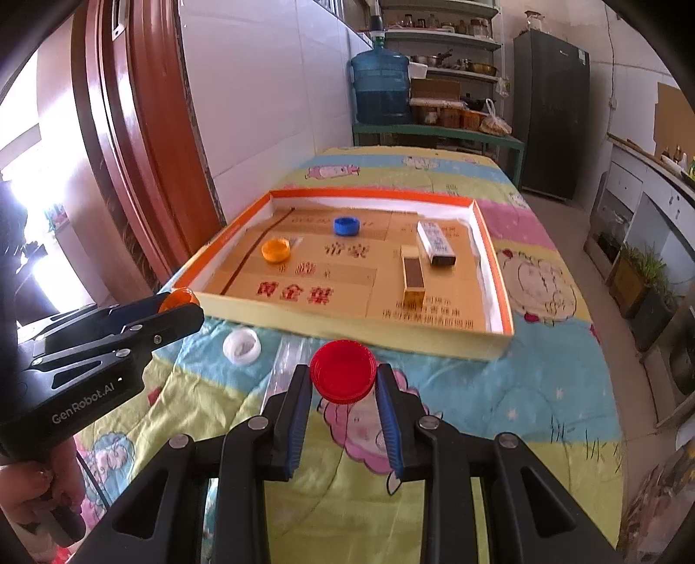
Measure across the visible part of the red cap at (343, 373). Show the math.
Real span ≈ 3.0 cm
Edge pixels: (337, 340), (350, 404)
Span in pixels = √((350 − 337)² + (404 − 340)²) = 65 px
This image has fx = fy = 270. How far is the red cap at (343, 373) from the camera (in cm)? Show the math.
Depth = focal length × real span / span in pixels = 270 × 3.0 / 65 = 12.5 cm
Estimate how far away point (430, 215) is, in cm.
33.5
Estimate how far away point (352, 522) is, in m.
0.11
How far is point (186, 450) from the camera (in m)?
0.06
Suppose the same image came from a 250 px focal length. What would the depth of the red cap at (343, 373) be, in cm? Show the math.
Depth = focal length × real span / span in pixels = 250 × 3.0 / 65 = 11.5 cm
